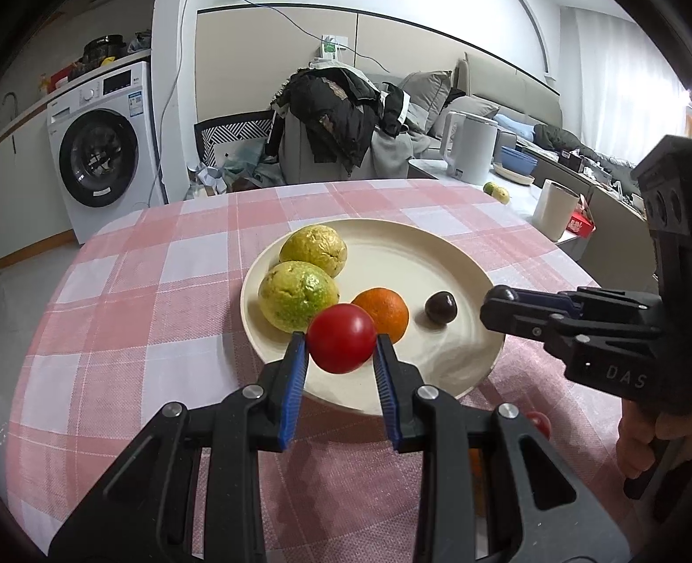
> how far away is the surface at (561,180) from the surface at (140,325)
Measure in cm. Answer in a sentence.
Taking depth into account, the surface at (140,325) and the surface at (561,180) are 141.7 centimetres apart.
> From where this photo was taken, how far away is the surface at (502,85)? Measure in cm. Answer in a sentence.
Measured from the camera, the surface at (502,85) is 162.9 centimetres away.
> Tell me the distance from the camera to the surface at (346,77). Measure in cm. Answer in a sentence.
The camera sees the surface at (346,77) at a depth of 86.8 centimetres.
> Can you tell me which is farther away, the surface at (482,87) or the surface at (561,180)? Answer in a sentence.
Of the surface at (482,87) and the surface at (561,180), the camera is farther from the surface at (482,87).
> The surface at (454,210) or the surface at (140,325), which one's closer? Answer in a sentence.
Of the surface at (140,325) and the surface at (454,210), the lower depth value goes to the surface at (140,325).
> Estimate the camera's range to the surface at (296,341). Measure in cm. Answer in a sentence.
The picture puts the surface at (296,341) at a depth of 11.0 centimetres.
> The surface at (296,341) is how far from the surface at (346,77)? Measure in cm. Answer in a sentence.
The actual distance between the surface at (346,77) and the surface at (296,341) is close to 113.3 centimetres.
